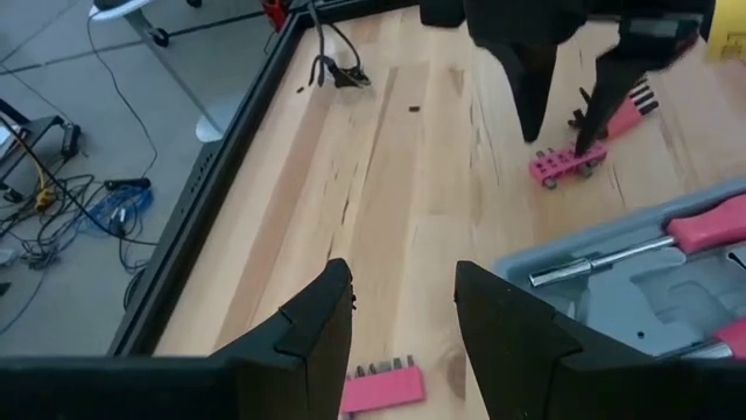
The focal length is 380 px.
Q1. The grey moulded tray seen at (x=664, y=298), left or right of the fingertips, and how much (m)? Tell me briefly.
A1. Estimate: 0.141 meters right.

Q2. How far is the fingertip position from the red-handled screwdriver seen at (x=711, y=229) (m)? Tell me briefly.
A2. 0.189 meters away.

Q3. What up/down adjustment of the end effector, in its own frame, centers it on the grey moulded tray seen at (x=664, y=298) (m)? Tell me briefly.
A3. Should be 0.053 meters down.

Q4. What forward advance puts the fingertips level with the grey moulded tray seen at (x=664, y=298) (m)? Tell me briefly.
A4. About 0.072 meters, forward only.

